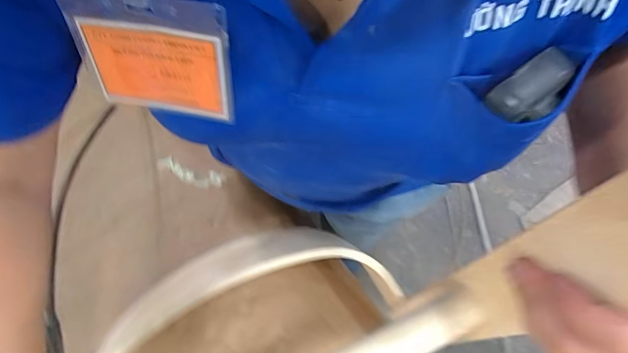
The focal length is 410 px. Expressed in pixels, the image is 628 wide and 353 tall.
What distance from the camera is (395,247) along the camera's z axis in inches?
56.26

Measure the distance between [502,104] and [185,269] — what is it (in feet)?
1.82

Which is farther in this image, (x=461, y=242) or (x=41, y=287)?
(x=461, y=242)

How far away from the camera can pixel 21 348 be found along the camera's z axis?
1.169ft

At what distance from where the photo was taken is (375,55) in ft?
0.78

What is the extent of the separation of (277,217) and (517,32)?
22.03 inches

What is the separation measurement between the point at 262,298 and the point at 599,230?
0.57m

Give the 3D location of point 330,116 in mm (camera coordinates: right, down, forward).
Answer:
(9, -40, 281)

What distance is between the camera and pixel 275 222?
2.419 ft

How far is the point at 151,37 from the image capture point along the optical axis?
240 millimetres

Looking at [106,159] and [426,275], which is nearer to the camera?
[106,159]

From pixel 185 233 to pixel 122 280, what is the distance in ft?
0.47

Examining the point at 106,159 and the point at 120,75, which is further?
the point at 106,159

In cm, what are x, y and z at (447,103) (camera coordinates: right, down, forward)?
(7.5, -4.2, 24.7)

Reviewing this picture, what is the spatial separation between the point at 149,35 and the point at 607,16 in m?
0.24

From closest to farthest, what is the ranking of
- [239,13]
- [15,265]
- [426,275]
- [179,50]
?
[239,13] < [179,50] < [15,265] < [426,275]

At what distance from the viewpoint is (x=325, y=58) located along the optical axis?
0.790ft

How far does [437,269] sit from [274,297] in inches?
33.29

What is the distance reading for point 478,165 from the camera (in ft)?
0.91

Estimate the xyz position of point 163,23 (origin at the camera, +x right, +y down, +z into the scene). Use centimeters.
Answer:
(-8.8, -8.9, 23.2)

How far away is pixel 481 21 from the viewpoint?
0.23m

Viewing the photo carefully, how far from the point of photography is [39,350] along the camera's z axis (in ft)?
1.23

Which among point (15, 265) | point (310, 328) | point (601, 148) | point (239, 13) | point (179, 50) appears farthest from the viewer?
point (310, 328)
